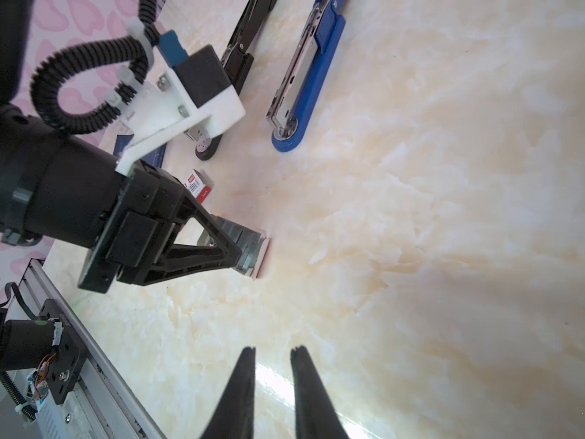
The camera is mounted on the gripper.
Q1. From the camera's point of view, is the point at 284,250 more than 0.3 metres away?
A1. No

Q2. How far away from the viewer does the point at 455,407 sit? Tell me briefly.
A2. About 0.142 metres from the camera.

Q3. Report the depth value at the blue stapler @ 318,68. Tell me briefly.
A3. Depth: 0.261 metres.

